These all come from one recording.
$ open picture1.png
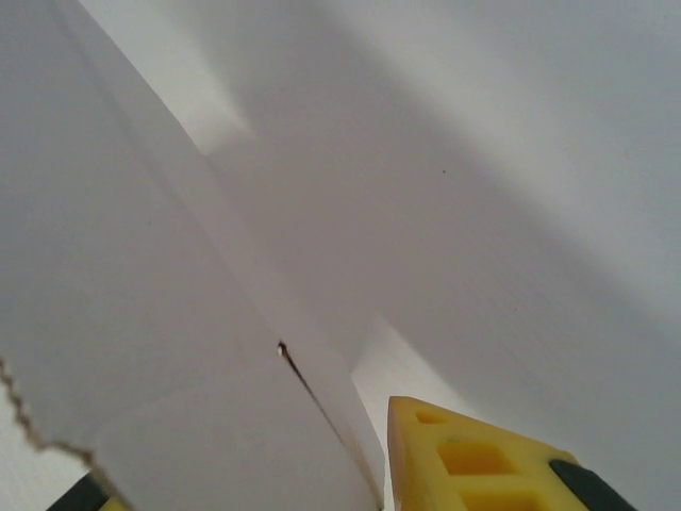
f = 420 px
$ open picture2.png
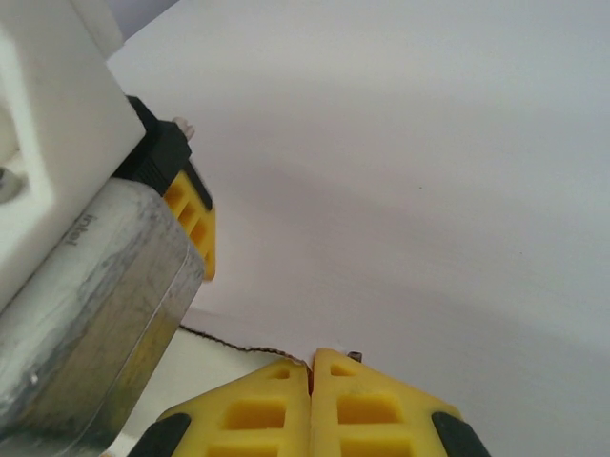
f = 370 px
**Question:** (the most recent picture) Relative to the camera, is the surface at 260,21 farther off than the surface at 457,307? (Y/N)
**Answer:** Y

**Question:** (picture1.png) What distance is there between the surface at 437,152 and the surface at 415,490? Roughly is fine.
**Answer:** approx. 18 centimeters

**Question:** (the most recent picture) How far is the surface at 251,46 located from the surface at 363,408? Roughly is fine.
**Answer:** approx. 49 centimeters

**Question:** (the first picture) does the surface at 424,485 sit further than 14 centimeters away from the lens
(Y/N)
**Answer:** N

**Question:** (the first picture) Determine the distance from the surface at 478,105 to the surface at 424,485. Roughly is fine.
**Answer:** approx. 21 centimeters

